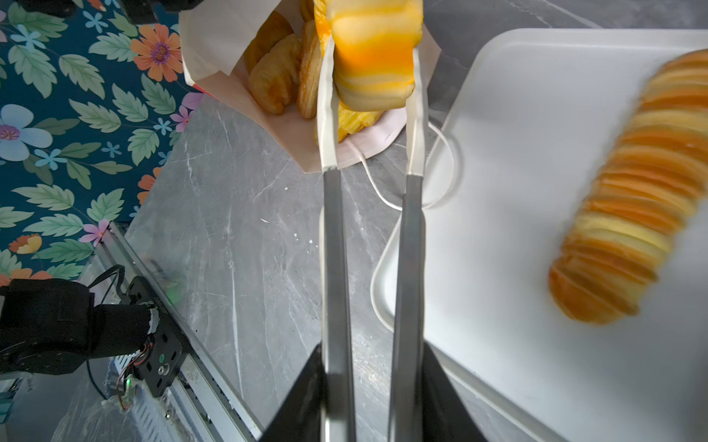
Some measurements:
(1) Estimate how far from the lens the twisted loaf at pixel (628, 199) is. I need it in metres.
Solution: 0.164 m.
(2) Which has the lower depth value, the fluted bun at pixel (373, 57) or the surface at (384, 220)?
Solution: The fluted bun at pixel (373, 57).
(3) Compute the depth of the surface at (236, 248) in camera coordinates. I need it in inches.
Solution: 14.0 in.
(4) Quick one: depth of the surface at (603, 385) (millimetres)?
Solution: 165 mm.
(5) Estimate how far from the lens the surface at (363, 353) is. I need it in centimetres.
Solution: 23.8 cm.
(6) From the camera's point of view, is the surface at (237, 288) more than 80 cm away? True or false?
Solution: False.
